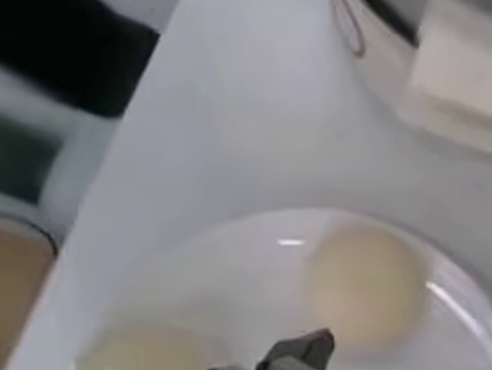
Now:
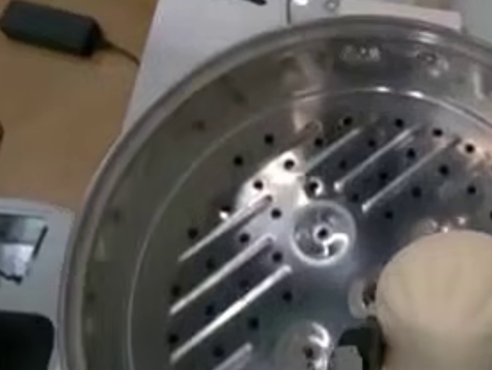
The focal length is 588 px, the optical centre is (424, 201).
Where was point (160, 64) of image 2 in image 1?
out of view
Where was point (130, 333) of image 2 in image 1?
out of view
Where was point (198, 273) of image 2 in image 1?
out of view
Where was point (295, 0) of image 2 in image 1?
out of view
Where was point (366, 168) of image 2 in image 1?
out of view
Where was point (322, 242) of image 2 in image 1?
out of view
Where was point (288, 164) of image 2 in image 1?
out of view
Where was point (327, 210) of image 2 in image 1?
out of view
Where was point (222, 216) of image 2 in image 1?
out of view
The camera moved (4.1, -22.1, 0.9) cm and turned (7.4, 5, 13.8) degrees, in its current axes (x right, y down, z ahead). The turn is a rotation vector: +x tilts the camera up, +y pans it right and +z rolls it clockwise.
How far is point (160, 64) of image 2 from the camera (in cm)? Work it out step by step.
Same point in image 1: out of view, so can't triangulate
Depth ~ 56.4 cm
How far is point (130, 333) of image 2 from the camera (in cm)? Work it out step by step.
Same point in image 1: out of view, so can't triangulate
Depth ~ 33.0 cm
